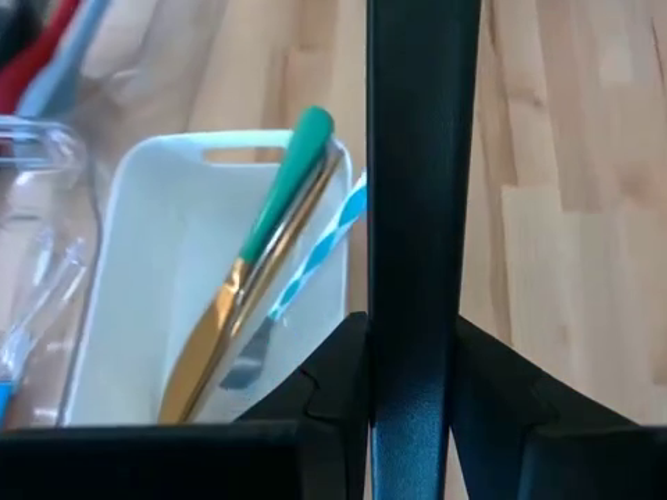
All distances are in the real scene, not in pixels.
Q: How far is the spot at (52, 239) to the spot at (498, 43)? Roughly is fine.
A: 39 centimetres.
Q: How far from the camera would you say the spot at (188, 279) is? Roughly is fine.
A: 33 centimetres.
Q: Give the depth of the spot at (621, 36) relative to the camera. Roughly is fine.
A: 36 centimetres.
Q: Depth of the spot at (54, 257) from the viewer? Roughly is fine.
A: 35 centimetres.
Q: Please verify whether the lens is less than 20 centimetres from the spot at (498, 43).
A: No.
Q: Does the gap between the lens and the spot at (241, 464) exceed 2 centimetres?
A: Yes.
